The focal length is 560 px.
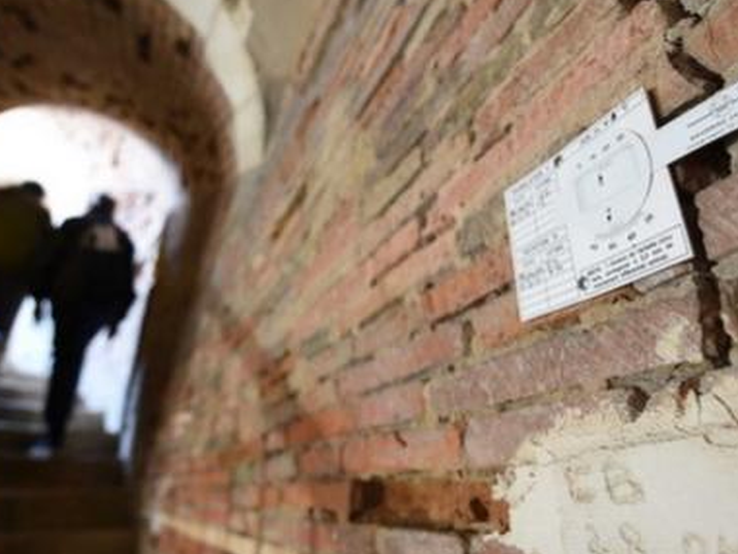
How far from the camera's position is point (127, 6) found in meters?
2.54

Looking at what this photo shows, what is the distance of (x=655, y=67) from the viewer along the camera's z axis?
650 millimetres

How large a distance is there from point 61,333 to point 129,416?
0.93 meters

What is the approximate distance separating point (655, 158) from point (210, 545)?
7.41 feet

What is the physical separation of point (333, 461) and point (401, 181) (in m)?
0.68

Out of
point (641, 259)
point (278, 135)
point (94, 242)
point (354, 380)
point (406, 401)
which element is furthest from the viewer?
point (94, 242)

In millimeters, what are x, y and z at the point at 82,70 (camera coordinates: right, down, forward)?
(-1800, -1292, 3362)

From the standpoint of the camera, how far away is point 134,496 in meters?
3.86

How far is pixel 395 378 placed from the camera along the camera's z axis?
3.68 feet

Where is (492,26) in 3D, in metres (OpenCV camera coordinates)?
(0.22, -0.44, 0.97)

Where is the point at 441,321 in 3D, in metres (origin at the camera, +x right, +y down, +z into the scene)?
(0.13, 0.08, 0.99)

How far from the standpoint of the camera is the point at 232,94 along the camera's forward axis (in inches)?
98.2

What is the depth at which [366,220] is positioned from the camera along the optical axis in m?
1.37

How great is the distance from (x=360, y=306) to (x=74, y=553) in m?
3.28

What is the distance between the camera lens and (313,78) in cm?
201

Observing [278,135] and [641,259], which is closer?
[641,259]

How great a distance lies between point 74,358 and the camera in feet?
13.2

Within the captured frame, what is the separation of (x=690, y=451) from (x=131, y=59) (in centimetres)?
324

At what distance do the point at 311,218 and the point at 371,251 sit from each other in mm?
513

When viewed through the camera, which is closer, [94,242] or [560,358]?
[560,358]

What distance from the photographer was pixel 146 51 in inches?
111

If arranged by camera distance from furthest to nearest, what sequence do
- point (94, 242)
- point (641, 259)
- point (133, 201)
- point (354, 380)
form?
1. point (133, 201)
2. point (94, 242)
3. point (354, 380)
4. point (641, 259)

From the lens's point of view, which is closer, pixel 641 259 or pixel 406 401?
pixel 641 259
